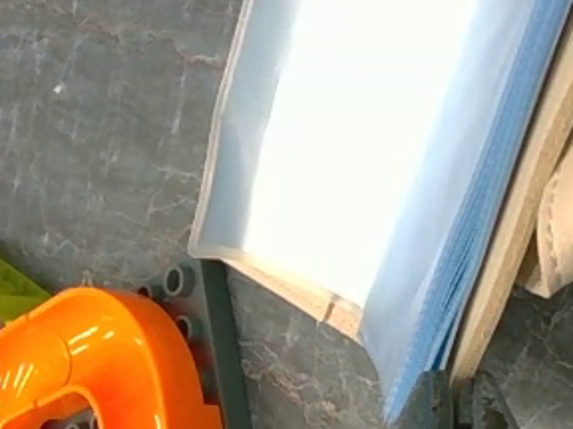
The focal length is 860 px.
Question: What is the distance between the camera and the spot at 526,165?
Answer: Roughly 135 mm

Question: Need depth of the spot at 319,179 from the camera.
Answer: Roughly 240 mm

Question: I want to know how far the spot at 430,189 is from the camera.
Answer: Roughly 167 mm

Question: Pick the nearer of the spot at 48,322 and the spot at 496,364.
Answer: The spot at 496,364

